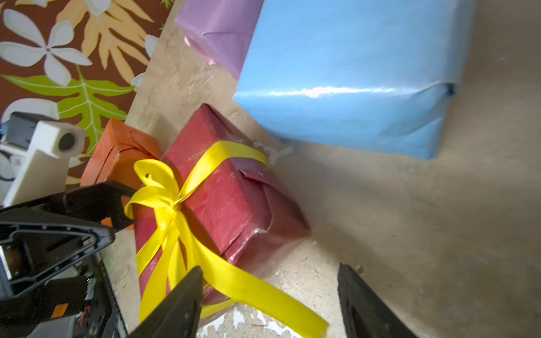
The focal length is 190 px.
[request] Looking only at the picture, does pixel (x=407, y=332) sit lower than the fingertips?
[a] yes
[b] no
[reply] [a] yes
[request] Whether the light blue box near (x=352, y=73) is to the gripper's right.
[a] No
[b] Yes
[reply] [b] Yes
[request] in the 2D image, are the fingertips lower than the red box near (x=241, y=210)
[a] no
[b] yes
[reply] [b] yes
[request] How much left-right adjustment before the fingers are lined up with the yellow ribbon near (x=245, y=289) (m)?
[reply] left by 0.014 m
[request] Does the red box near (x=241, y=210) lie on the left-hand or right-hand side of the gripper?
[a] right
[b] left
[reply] [b] left
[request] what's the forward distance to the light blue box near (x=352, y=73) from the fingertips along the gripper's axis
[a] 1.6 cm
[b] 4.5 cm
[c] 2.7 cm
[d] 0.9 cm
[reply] [b] 4.5 cm
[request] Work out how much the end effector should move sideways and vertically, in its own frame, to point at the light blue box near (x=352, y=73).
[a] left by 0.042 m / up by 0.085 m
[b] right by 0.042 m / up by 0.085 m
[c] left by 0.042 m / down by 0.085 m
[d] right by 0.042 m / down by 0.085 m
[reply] [b] right by 0.042 m / up by 0.085 m
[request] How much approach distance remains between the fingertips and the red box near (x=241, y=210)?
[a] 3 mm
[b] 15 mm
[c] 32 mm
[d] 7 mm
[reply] [c] 32 mm
